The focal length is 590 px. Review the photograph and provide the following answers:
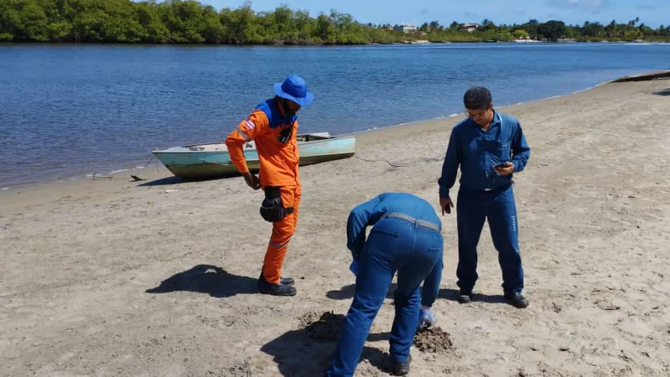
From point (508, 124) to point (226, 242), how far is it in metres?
3.78

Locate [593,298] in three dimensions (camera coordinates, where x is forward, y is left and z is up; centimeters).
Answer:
(537, -235, -100)

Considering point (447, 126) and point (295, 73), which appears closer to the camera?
point (447, 126)

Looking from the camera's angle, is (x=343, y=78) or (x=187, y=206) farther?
(x=343, y=78)

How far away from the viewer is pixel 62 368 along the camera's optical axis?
427 centimetres

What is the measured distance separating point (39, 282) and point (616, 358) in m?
5.36

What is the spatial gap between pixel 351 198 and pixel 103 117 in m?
15.1

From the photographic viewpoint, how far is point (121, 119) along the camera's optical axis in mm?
20891

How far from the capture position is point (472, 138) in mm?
4848

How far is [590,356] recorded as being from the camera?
4.41 m

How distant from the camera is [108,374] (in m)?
4.20

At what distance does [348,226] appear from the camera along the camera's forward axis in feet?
12.1

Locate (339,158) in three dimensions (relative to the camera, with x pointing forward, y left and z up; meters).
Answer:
(13.12, -0.10, 0.67)

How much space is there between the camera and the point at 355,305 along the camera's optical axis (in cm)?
369

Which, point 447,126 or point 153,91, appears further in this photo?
point 153,91

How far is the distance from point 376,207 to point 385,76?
4010 centimetres

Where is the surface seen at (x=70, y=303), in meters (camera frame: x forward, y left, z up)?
(5.50, 2.45, -1.06)

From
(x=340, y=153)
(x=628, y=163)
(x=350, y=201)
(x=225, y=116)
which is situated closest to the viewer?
(x=350, y=201)

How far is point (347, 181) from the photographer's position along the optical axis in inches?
416

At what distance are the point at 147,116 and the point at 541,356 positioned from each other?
19.7 m

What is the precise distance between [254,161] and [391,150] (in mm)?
3514

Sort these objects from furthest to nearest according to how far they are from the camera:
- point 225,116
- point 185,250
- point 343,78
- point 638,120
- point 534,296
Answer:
1. point 343,78
2. point 225,116
3. point 638,120
4. point 185,250
5. point 534,296

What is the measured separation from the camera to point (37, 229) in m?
8.25
